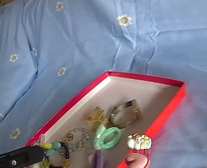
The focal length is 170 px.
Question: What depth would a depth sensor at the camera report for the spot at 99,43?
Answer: 59.9cm.

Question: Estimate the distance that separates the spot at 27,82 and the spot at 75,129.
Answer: 59.1cm.

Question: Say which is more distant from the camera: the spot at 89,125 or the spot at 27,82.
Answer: The spot at 27,82.

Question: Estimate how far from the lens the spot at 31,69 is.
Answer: 83.3cm.

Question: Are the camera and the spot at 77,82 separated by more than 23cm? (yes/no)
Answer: Yes.

